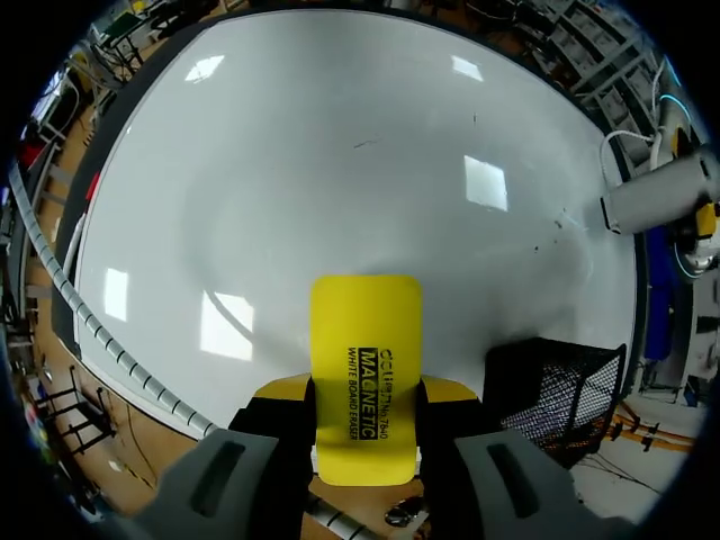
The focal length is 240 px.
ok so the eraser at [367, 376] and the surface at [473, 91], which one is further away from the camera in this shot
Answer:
surface at [473, 91]
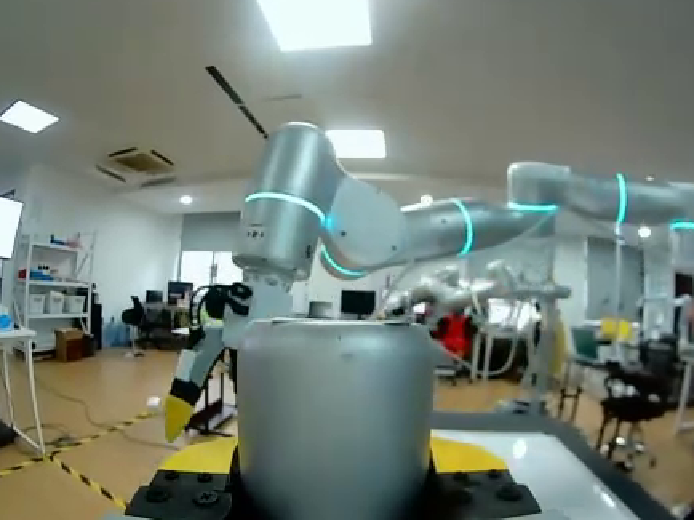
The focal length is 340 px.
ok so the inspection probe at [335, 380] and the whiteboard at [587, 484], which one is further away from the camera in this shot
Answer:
whiteboard
